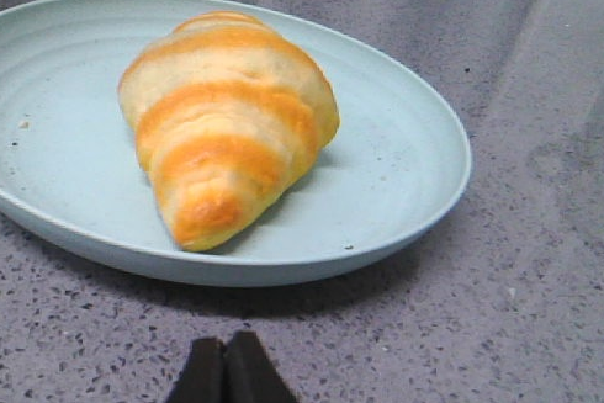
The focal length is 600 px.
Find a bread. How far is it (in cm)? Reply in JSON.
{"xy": [229, 107], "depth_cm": 20.7}
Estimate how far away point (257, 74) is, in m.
0.22
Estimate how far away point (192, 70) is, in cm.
21.5
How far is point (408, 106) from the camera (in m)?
0.28
